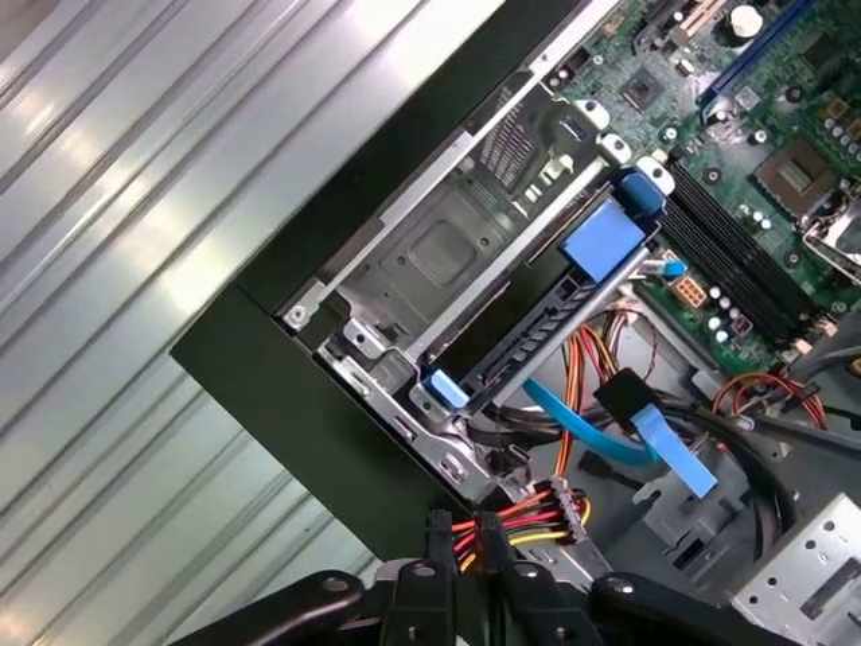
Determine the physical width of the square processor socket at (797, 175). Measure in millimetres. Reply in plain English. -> The square processor socket at (797, 175) is approximately 40 mm in width.
